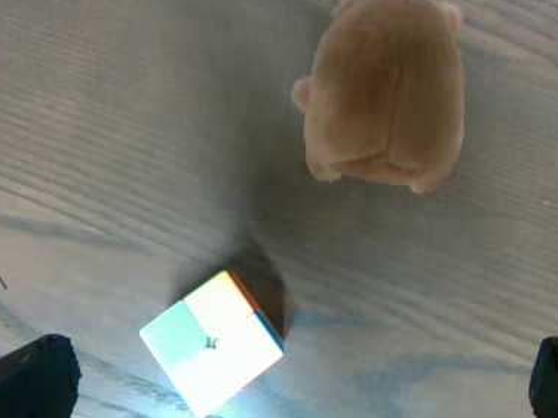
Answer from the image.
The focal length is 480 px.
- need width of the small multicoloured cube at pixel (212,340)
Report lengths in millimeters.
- Best guess: 51 millimeters.
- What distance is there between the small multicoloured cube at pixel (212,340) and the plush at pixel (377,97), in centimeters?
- The distance is about 13.7 centimeters.
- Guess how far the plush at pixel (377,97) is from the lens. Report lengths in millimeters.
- Its depth is about 227 millimeters.
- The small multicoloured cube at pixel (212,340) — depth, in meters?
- Maybe 0.224 meters.
